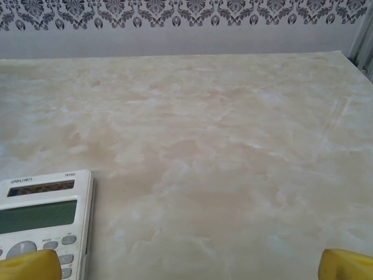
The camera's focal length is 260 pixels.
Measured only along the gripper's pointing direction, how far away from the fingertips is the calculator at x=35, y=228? Approximately 3.0 in
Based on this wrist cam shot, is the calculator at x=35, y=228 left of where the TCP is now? Yes
